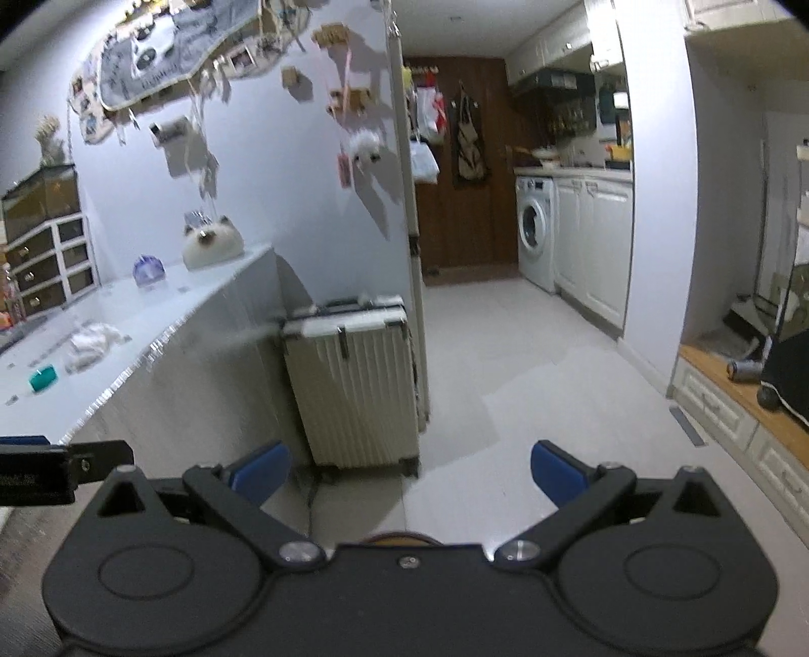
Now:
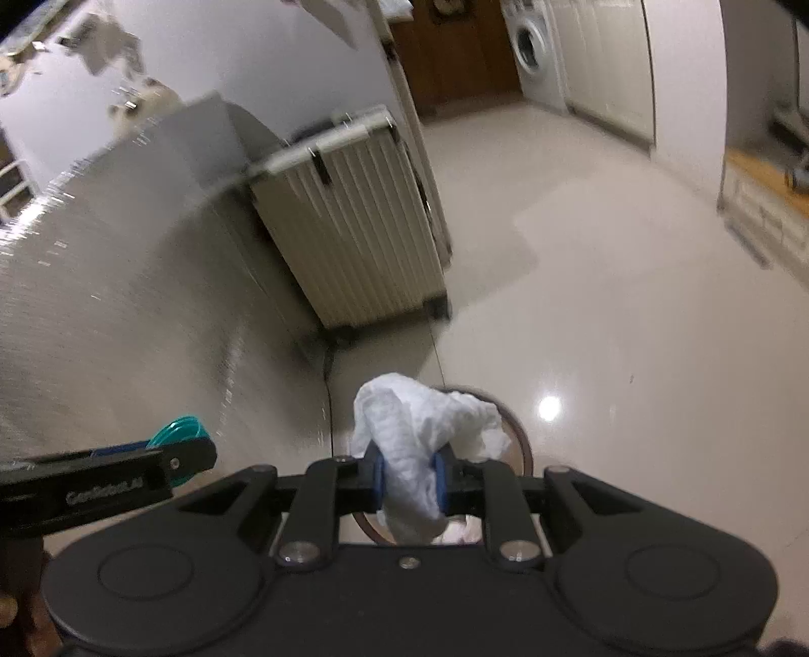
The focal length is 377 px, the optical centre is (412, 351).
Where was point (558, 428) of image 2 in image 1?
hidden
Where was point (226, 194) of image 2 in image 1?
[266, 340]
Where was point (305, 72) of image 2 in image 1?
[344, 250]
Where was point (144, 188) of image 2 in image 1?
[222, 338]
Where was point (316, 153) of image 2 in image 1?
[342, 330]
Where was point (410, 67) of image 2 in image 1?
[424, 226]
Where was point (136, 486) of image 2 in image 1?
on the gripper
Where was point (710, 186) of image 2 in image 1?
[663, 375]
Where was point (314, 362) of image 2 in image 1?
[303, 490]
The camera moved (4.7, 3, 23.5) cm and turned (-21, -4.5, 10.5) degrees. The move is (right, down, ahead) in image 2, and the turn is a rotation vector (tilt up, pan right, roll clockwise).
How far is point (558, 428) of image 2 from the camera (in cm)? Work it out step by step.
In image 1: hidden, so can't triangulate
Depth ≈ 71.5 cm
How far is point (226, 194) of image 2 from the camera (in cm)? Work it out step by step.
In image 1: (266, 340)
Lens distortion: too large to triangulate
Depth ≈ 63.1 cm
